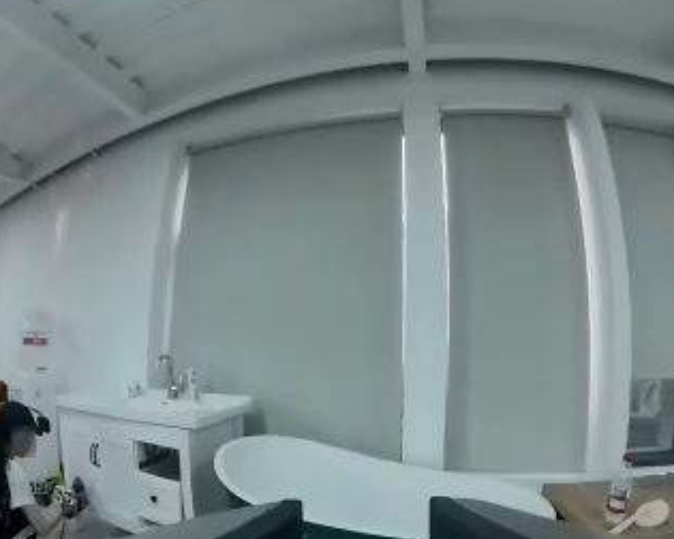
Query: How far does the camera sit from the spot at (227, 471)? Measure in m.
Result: 0.98m.
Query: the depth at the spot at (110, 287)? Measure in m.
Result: 2.12m.
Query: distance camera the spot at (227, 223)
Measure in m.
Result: 2.13m.
